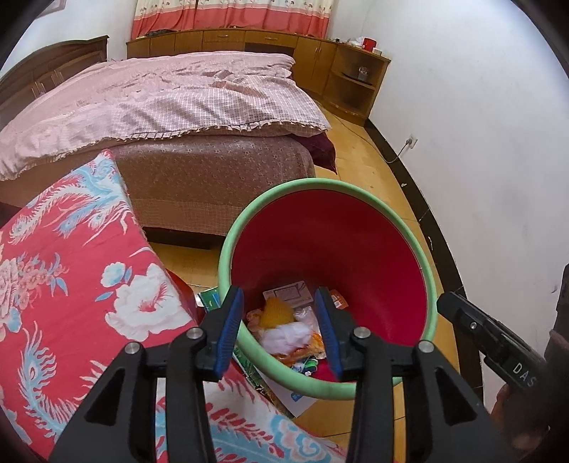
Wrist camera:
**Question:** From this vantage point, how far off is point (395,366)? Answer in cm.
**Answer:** 6.4 centimeters.

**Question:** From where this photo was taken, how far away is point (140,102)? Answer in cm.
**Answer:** 45.4 centimeters.

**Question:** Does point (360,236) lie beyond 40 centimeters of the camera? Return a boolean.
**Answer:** False

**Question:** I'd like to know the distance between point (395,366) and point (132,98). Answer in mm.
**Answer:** 836 millimeters.

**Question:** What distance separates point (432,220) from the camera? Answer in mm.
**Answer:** 1027 millimeters.

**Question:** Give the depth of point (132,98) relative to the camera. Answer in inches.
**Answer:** 18.9 inches.

